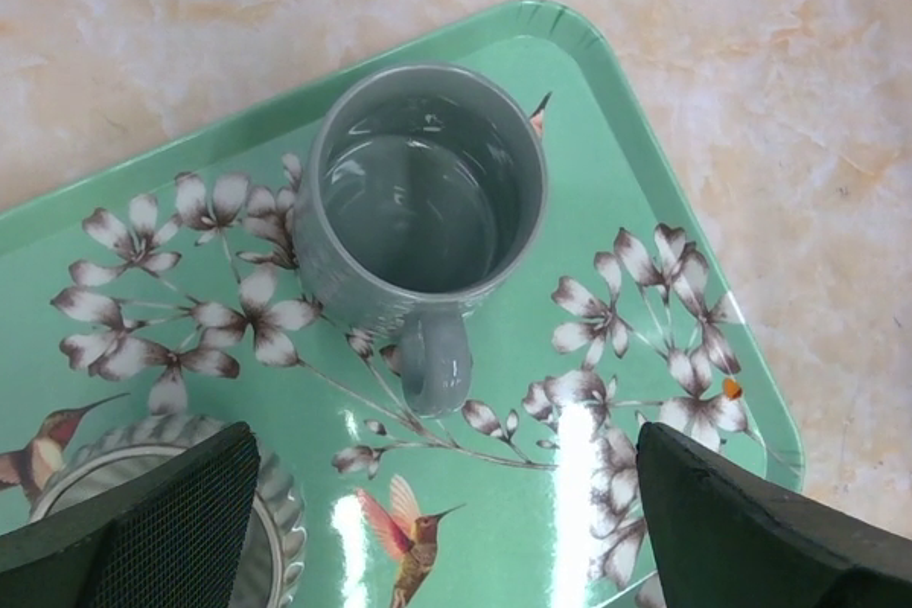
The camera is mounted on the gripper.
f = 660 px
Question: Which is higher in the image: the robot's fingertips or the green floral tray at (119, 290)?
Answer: In the image, the green floral tray at (119, 290) appears higher than the robot's fingertips.

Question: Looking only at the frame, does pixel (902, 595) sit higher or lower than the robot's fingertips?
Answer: Pixel (902, 595) is lower in the frame.

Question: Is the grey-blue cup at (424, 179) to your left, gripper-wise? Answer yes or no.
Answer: yes

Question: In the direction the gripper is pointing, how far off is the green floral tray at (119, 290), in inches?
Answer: Around 5.2 inches forward.

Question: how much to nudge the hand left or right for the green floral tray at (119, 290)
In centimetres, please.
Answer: Close to 14.8 centimetres to the left.

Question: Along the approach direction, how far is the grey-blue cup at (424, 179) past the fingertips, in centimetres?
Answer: Approximately 19.1 centimetres.

